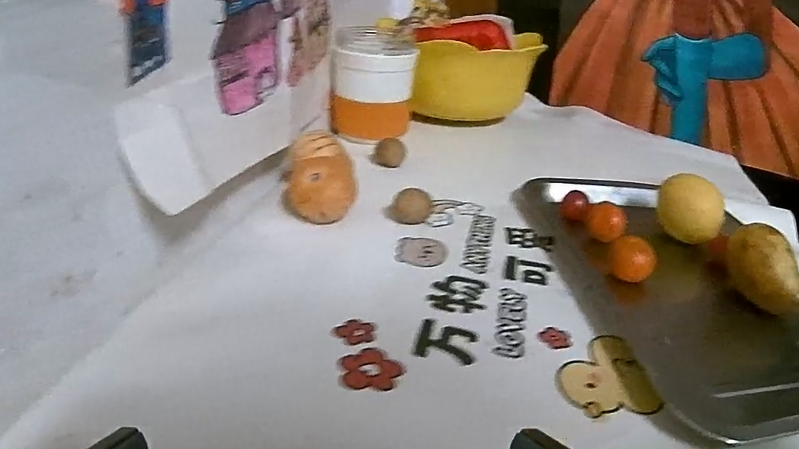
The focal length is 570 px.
Input: From the camera's view, which of the two is not the leftmost: the small orange at (634, 258) or the orange-and-white jar?
Output: The small orange
Input: Measuring how far the round yellow fruit at (689, 203) is from the orange-and-white jar, with the tape's end hooked on the orange-and-white jar, which way does the tape run across the photo: right or left?
Output: Right
